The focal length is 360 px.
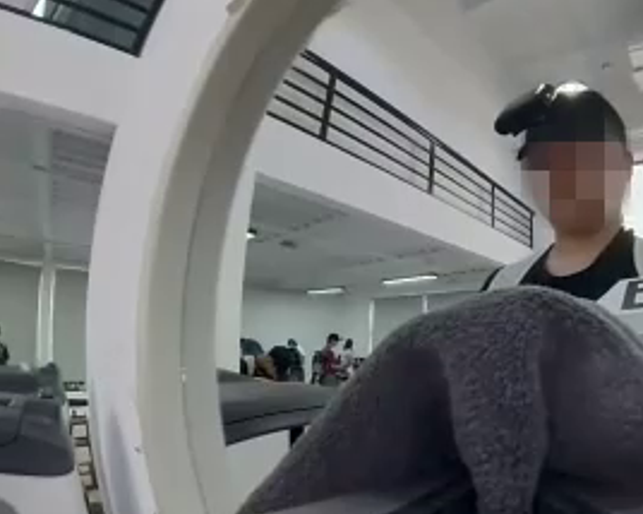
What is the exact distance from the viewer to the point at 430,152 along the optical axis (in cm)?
417.7

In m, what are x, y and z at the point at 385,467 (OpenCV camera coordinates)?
(0.014, 0.059, 0.095)

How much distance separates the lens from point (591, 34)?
384.3cm

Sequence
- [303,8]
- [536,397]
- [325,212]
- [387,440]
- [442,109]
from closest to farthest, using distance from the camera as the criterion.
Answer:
[536,397], [387,440], [303,8], [325,212], [442,109]

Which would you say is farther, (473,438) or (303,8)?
(303,8)

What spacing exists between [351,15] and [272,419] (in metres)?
4.025

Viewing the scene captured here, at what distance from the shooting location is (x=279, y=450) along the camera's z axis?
0.866m

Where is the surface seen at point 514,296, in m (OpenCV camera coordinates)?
(0.049, 0.010, 0.085)

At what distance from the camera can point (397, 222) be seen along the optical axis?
367.6 cm

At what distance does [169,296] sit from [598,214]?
1.906ft

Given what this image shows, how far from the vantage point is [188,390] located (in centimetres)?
34.5

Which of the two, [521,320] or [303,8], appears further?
[303,8]

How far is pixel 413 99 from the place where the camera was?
13.414 feet

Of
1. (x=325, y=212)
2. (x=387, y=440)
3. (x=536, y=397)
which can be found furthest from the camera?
(x=325, y=212)

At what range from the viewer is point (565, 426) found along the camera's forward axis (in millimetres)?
69

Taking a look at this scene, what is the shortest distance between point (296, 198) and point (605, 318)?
3.308 meters

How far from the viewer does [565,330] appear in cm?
7.5

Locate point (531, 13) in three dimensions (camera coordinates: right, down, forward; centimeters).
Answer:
(245.3, -346.9, 397.1)

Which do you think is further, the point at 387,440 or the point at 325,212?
the point at 325,212

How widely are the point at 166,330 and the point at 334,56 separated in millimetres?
3751

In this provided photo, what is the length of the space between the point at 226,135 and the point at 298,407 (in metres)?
0.760

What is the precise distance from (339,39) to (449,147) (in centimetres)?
182.5

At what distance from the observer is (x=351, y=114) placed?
3.613 metres
